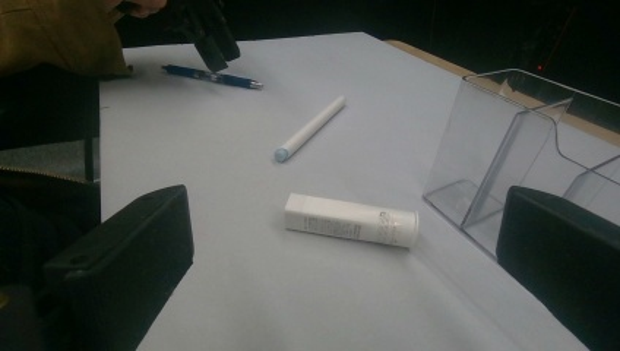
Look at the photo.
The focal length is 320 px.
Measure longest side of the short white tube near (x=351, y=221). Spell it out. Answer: Nine centimetres.
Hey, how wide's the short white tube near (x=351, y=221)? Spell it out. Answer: Two centimetres.
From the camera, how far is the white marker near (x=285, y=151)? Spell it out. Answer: Twenty-nine centimetres.
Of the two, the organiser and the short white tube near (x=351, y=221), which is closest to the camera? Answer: The organiser.
